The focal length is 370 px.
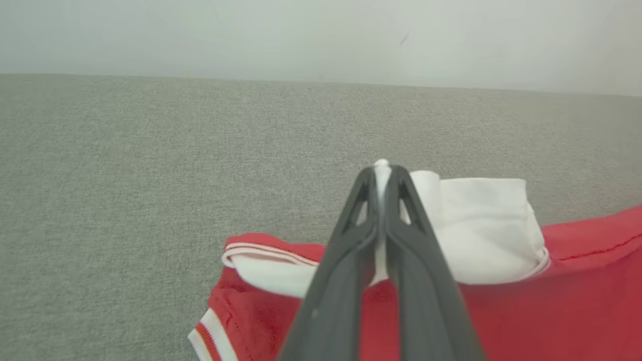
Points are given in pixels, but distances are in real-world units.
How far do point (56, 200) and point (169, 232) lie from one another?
0.07 m

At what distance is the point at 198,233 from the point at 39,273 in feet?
0.26

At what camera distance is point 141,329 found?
19.0cm

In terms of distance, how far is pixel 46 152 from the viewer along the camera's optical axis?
0.28m

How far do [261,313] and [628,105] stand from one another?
0.60 meters

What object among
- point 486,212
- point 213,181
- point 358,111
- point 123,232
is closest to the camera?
point 486,212

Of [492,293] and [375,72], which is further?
[375,72]

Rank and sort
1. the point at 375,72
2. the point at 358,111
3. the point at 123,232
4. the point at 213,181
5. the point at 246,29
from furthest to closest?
the point at 375,72
the point at 246,29
the point at 358,111
the point at 213,181
the point at 123,232

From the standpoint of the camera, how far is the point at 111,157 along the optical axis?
274mm

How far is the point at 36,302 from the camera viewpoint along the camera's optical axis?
195mm

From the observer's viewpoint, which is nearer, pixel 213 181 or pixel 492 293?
pixel 492 293

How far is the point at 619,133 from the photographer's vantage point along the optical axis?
40.0 centimetres

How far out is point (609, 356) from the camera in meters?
0.19

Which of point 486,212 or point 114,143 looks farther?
point 114,143

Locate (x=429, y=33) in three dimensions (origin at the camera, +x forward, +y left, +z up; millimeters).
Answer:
(540, -167, 229)

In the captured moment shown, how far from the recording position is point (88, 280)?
206 millimetres

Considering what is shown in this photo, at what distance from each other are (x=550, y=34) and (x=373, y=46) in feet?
1.05

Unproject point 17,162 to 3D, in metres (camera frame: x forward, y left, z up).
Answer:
(0.267, 0.202, 0.012)

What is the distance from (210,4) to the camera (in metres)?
0.47

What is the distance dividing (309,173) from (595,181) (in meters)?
0.27

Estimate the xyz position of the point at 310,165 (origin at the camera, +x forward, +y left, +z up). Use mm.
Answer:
(285, 8, 11)

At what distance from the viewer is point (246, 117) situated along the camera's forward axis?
0.33 meters
